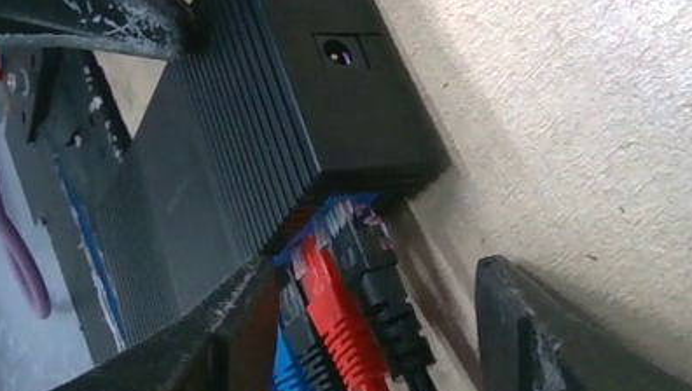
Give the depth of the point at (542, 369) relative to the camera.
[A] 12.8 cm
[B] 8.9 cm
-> [B]
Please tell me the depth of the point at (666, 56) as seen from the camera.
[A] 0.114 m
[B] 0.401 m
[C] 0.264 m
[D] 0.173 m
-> [A]
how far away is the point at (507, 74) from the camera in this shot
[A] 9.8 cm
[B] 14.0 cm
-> [B]
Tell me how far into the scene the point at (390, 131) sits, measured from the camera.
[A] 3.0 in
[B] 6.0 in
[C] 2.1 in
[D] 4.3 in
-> [B]
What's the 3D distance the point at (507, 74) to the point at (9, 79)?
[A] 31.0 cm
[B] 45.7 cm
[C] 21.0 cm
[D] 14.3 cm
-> [A]
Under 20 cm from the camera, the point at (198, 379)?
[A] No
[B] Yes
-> [B]
